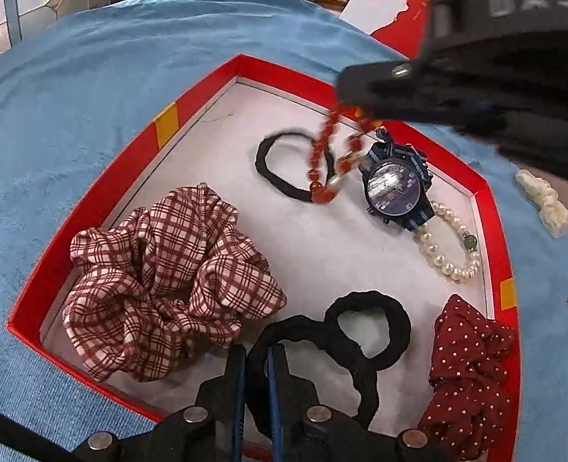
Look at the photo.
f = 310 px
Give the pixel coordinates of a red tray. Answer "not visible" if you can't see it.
57,266
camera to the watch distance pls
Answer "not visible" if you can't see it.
Roughly 18.5cm from the viewpoint.
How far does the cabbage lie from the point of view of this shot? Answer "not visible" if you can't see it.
not visible
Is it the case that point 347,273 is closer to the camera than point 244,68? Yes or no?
yes
